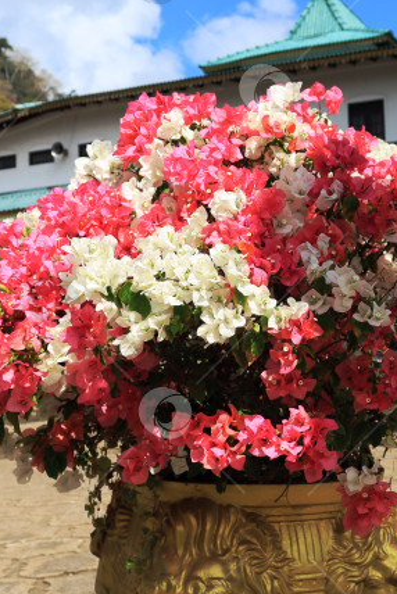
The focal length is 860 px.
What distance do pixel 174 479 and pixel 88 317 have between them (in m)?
0.61

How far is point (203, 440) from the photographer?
6.46 ft

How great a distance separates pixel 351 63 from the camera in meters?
19.5

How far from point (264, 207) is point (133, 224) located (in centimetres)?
37

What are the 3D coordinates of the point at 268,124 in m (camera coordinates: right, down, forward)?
(0.19, -0.47, 2.37)

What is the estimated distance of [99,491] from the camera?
2532 millimetres

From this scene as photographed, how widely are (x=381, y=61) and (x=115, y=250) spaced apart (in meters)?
18.5

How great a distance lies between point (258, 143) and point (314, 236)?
1.39ft

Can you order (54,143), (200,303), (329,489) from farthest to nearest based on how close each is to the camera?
(54,143)
(329,489)
(200,303)

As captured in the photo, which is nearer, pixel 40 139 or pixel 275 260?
pixel 275 260

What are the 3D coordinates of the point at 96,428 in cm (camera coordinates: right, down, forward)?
(-29, 37, 245)

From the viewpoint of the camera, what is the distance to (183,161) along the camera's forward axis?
2307mm

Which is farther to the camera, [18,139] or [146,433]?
[18,139]

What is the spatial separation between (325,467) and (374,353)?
0.32 m

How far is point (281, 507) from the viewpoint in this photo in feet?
7.31

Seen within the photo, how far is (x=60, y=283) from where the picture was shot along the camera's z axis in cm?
224

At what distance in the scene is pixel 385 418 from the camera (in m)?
2.20

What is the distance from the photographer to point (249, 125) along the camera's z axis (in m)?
2.41

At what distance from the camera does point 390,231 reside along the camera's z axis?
2156 mm

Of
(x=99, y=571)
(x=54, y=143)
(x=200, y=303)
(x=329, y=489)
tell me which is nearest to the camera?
(x=200, y=303)

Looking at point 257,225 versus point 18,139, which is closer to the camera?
point 257,225

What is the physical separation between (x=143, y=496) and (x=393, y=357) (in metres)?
0.84

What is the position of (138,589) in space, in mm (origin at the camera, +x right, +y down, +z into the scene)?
(-164, 793, 2322)
